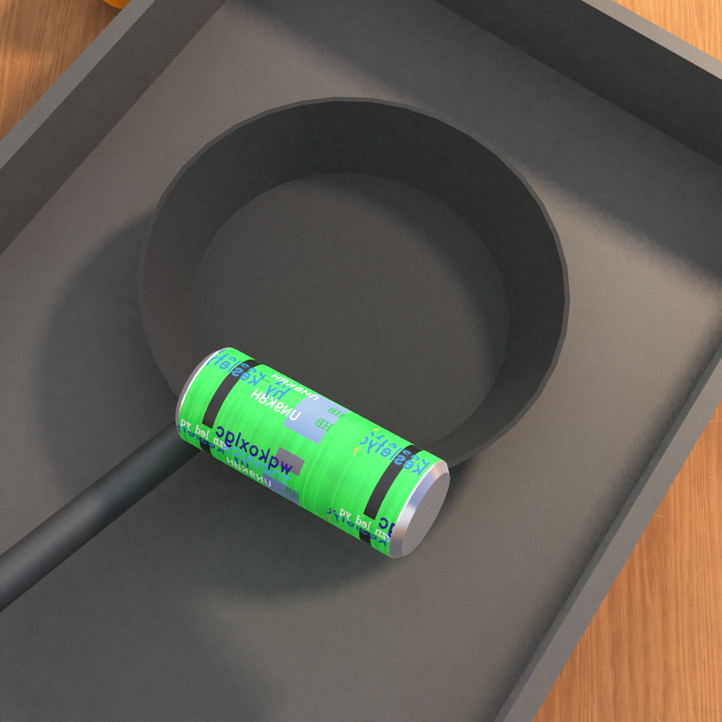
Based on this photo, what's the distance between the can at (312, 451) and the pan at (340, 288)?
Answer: About 17.4 cm.
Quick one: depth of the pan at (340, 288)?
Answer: About 82.4 cm.
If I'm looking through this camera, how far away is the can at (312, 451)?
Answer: About 67.3 cm.
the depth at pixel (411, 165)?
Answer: About 84.8 cm.
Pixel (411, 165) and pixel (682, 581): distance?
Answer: About 28.9 cm.
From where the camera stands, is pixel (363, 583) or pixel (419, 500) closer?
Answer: Pixel (419, 500).
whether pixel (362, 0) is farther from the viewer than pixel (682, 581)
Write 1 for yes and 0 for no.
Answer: 1
